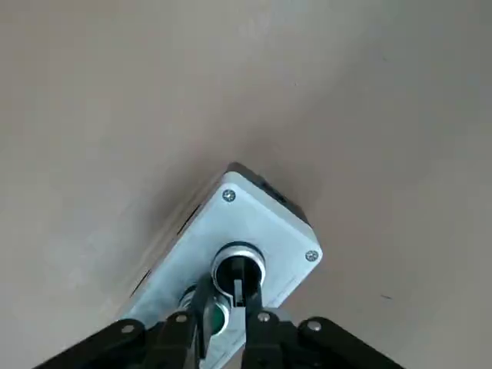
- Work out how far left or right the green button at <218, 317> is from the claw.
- 7 millimetres left.
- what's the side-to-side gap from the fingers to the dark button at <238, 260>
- 4 millimetres right.
